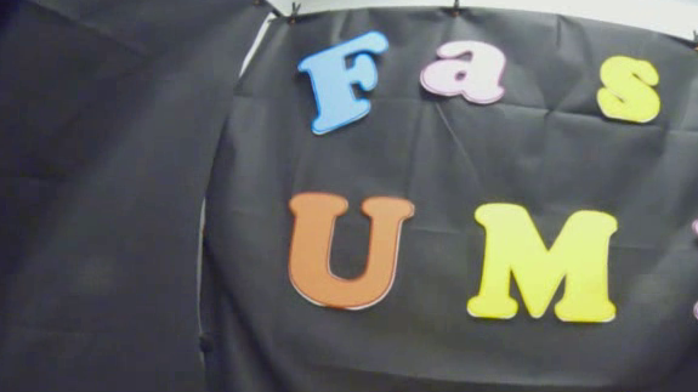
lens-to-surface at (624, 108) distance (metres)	0.84
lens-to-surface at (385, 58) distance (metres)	1.11
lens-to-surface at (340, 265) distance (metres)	0.95
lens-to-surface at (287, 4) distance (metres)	1.35
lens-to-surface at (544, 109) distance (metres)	0.91
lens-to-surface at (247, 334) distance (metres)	0.97
